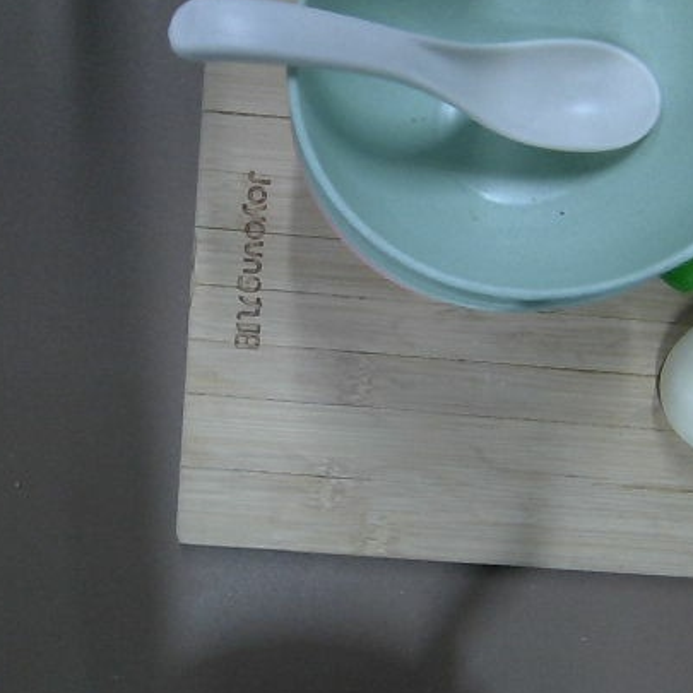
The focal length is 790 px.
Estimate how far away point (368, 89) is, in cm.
25.2
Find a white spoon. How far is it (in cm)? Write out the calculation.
Pixel: (556, 94)
Edges: (171, 44), (660, 106)
Span in the image = √((660 − 171)² + (106 − 44)²) = 493 px
Actual span ≈ 15.0 cm
Distance from the camera = focal length × actual span ÷ span in the image = 790 × 15.0 ÷ 493 = 24.0 cm
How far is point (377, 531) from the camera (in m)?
0.331
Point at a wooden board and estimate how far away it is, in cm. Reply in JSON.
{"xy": [397, 425], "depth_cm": 32.6}
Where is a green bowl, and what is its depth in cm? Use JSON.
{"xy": [481, 219], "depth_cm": 25.6}
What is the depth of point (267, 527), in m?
0.330
